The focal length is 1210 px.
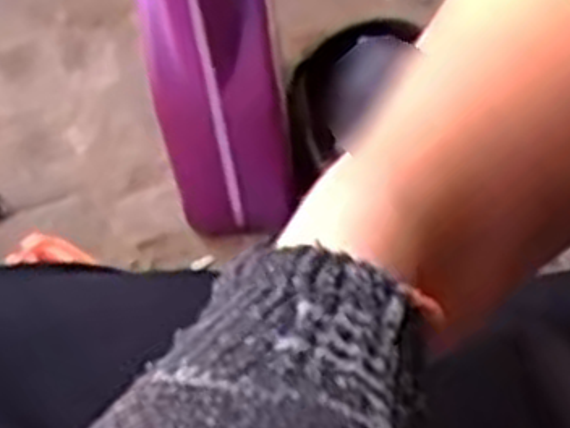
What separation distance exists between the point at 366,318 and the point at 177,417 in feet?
0.142

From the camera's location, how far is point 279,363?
0.755 ft

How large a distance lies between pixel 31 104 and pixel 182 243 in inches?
8.42

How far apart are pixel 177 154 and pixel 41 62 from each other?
23.8 centimetres

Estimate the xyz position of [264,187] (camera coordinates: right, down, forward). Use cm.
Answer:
(-1.6, -2.2, 97.8)

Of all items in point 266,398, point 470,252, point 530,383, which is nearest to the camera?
point 266,398

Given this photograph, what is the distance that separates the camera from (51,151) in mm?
1029

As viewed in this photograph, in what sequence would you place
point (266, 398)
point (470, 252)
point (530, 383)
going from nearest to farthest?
1. point (266, 398)
2. point (470, 252)
3. point (530, 383)

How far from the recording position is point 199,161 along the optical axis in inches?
37.69

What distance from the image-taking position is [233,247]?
98.1 cm

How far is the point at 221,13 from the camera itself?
2.791ft

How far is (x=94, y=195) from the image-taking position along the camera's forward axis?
101.8 cm

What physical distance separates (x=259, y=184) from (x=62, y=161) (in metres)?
0.177

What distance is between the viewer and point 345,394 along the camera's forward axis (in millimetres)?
228

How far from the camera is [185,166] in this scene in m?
0.962

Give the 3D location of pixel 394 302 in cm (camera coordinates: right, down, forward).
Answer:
(2.2, 1.8, 24.7)

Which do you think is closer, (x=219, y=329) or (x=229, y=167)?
(x=219, y=329)

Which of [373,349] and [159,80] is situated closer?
[373,349]

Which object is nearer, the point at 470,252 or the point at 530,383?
the point at 470,252

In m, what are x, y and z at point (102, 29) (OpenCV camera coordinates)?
(-0.173, -0.175, 1.150)

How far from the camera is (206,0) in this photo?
0.830 metres

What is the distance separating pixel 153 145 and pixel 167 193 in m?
0.058

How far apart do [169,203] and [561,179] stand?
707 mm
